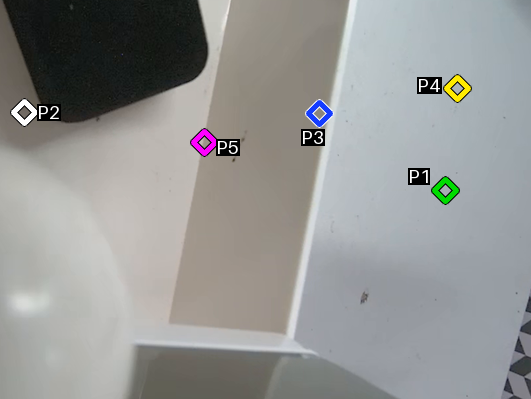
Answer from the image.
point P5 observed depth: 6.4 inches
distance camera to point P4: 16.9 inches
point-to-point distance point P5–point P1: 13.1 inches
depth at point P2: 4.7 inches
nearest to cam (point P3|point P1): point P3
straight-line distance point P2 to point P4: 15.4 inches
